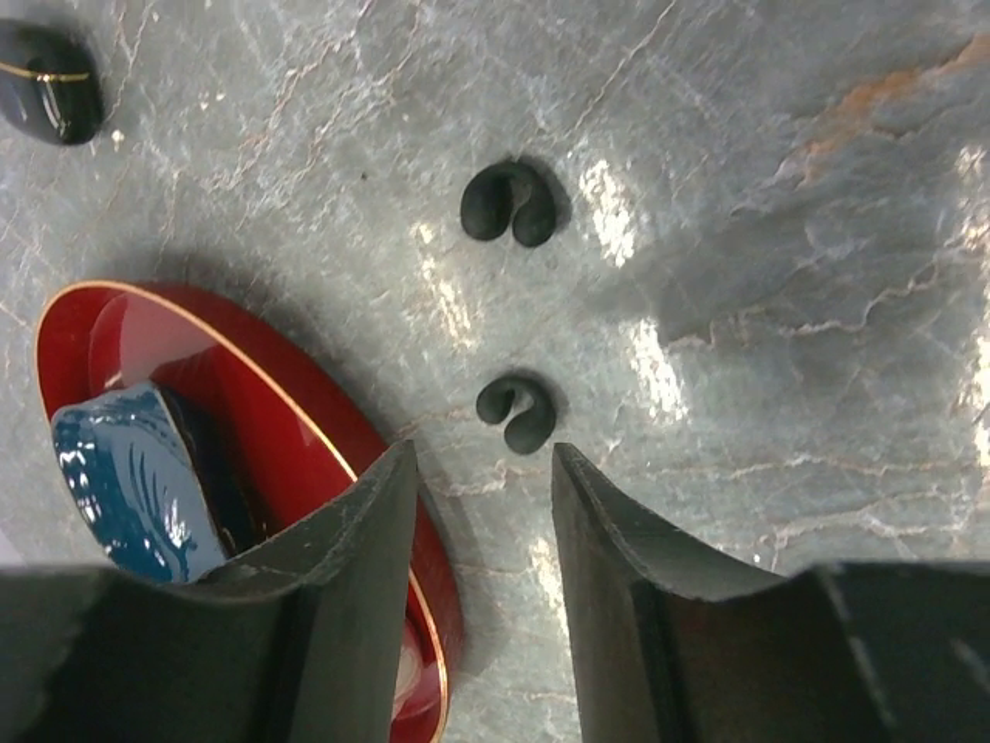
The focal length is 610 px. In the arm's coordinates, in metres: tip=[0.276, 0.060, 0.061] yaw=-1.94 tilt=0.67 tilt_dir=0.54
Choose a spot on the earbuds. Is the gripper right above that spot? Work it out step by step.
Earbuds: pixel (518, 412)
Going straight down, the gripper lands at: (571, 376)
Offset right in the image ≈ -0.019 m
Offset up in the image ≈ -0.018 m
Image right, in the arm's axes = (cos(yaw), sin(yaw)) = (cos(-1.94), sin(-1.94)) = (-0.361, -0.933)
Image up, in the arm's axes = (-sin(yaw), cos(yaw)) = (0.933, -0.361)
Move = offset right × image right + offset up × image up = -0.019 × (-0.361, -0.933) + (-0.018) × (0.933, -0.361) = (-0.010, 0.024) m
New position = tip + move = (0.276, 0.060) + (-0.010, 0.024) = (0.266, 0.084) m
Length of the move = √((-0.010)² + 0.024²) = 0.026 m
Lined up (within 0.02 m)? 0.026 ≥ 0.02, so no
